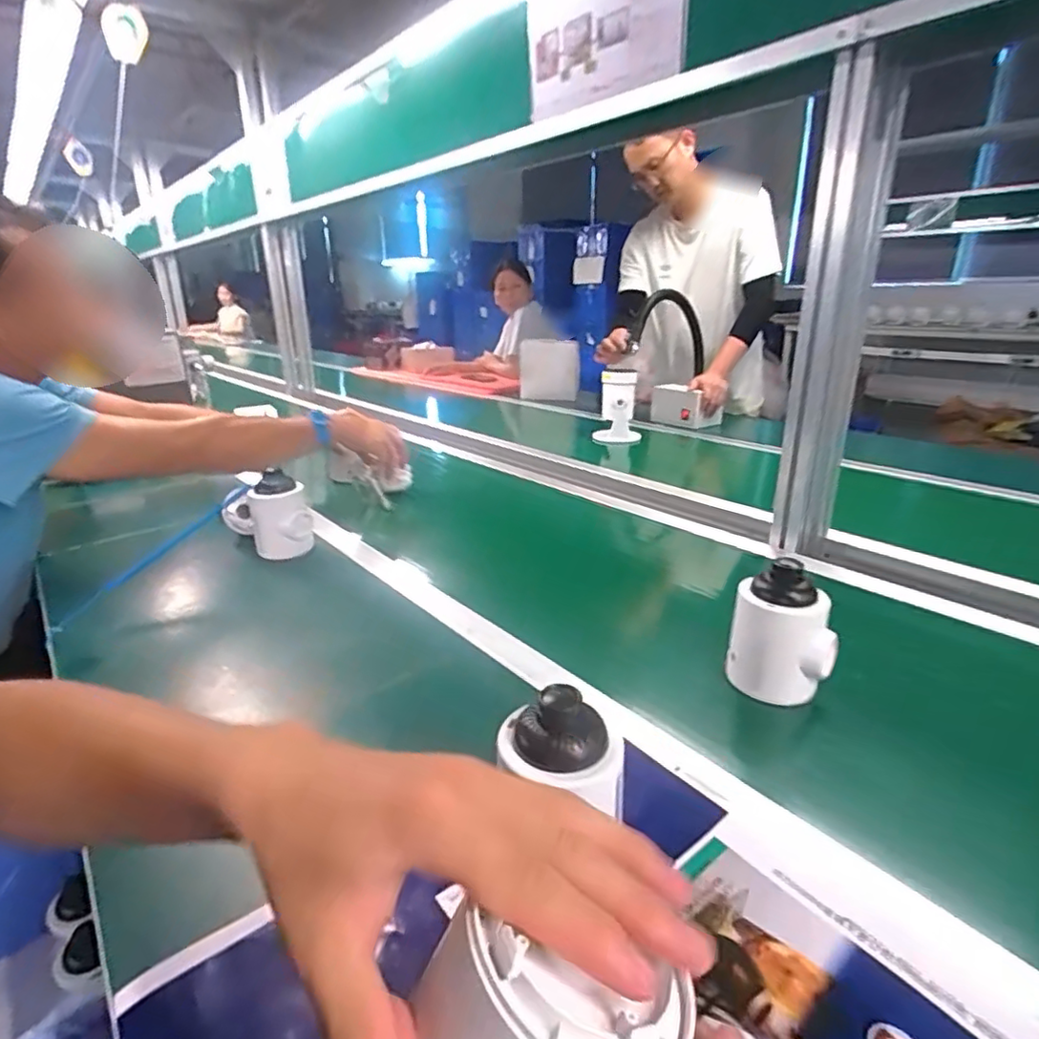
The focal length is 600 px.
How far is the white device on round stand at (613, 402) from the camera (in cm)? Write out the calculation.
Edge pixels: (617, 368), (617, 445)
Actual size: about 19.4 cm
Size in the image = 445 - 368 = 77 px
Distance = focal length * actual size / size in the image = 600 * 19.4 / 77 = 151.2 cm
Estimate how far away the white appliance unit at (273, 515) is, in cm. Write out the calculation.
Edge pixels: (220, 514), (312, 514)
Actual size: about 13.6 cm
Size in the image = 312 - 220 = 92 px
Distance = focal length * actual size / size in the image = 600 * 13.6 / 92 = 88.7 cm
